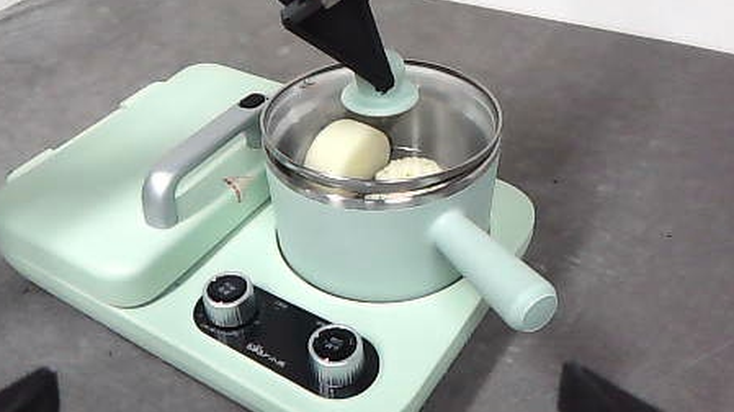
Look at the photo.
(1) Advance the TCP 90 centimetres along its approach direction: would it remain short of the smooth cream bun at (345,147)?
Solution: No
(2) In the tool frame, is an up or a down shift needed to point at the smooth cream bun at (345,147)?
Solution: Down
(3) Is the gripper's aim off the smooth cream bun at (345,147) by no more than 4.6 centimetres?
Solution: No
